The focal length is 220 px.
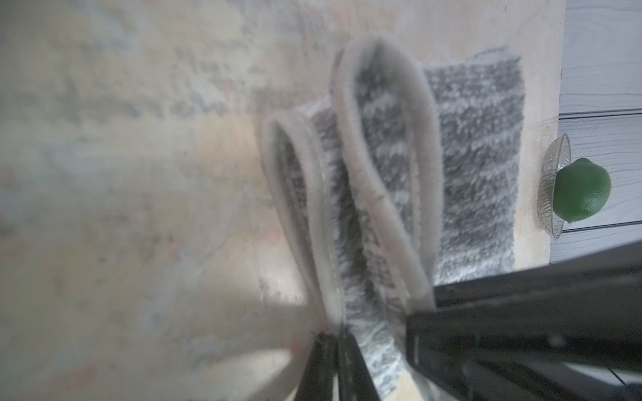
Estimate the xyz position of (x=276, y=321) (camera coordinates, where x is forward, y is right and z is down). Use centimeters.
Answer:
(8.0, -1.7, 3.9)

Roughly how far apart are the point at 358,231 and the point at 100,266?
0.068 m

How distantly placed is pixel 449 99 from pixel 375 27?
0.049m

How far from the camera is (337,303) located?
82 mm

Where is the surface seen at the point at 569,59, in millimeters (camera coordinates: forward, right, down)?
(393, 429, -241)

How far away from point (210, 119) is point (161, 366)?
63mm

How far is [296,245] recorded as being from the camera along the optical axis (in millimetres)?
79

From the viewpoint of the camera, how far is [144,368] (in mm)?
57

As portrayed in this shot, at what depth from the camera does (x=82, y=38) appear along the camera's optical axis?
4.6 centimetres

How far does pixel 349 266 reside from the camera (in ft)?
0.265

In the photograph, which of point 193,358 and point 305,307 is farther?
point 305,307

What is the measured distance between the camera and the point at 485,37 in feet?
0.568

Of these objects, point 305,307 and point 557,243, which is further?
point 557,243

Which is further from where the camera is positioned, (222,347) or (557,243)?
(557,243)

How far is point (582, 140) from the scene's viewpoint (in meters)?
0.415

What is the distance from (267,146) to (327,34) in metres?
0.047

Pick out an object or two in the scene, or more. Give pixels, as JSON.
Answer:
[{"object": "clear ribbed glass bowl", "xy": [549, 187]}]

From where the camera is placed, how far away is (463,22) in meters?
0.149
